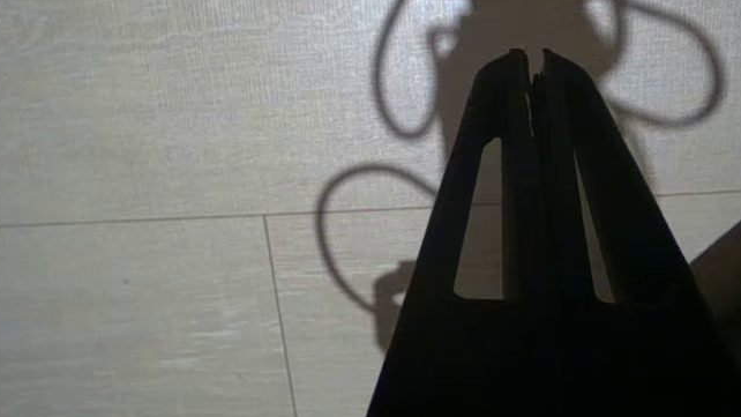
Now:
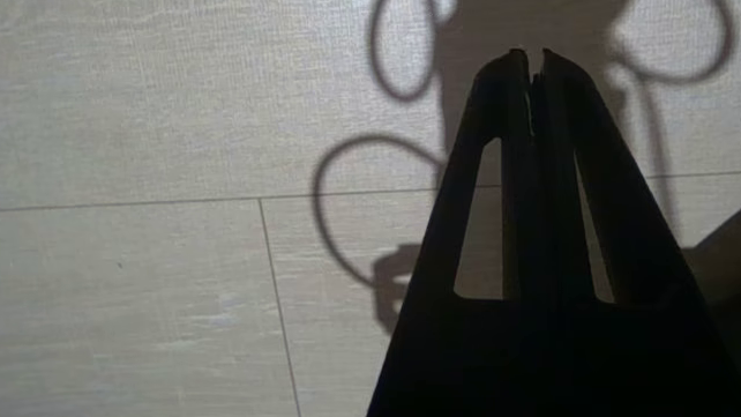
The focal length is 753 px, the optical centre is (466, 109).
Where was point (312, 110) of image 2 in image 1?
[317, 129]
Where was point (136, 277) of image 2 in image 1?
[142, 294]
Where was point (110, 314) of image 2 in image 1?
[114, 331]
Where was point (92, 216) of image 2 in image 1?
[101, 232]
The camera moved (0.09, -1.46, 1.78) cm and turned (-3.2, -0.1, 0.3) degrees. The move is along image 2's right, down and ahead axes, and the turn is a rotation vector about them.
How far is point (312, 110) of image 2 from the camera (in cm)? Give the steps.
Match in image 1: (317, 129)
Lens distortion: small
Corrected for the turn = (317, 129) rotated by (3.2, 0.1, -0.3) degrees = (318, 88)
Parallax in y = 88 - 110 = -22 px
Pixels from centre = 88 - 109 = -21 px
Depth = (focal length · move down - pixels from centre · move ahead) / parallax = (753 · (-1.46) - (-21) · 1.78) / (-22) = (-1099.38 - (-37.38)) / (-22) = -1062 / (-22) = 48.3 cm
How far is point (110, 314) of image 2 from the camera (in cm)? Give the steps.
Match in image 1: (114, 331)
Lens distortion: small
Corrected for the turn = (114, 331) rotated by (3.2, 0.1, -0.3) degrees = (122, 288)
Parallax in y = 288 - 314 = -26 px
Pixels from centre = 288 - 109 = 179 px
Depth = (focal length · move down - pixels from centre · move ahead) / parallax = (753 · (-1.46) - 179 · 1.78) / (-26) = (-1099.38 - 318.62) / (-26) = -1418 / (-26) = 54.5 cm
